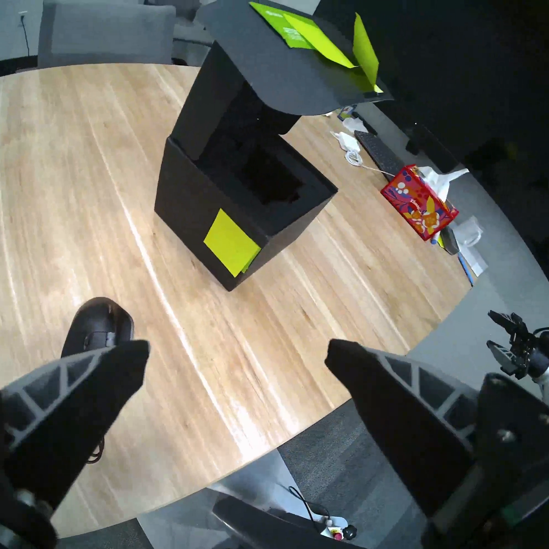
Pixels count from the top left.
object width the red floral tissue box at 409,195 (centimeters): 12
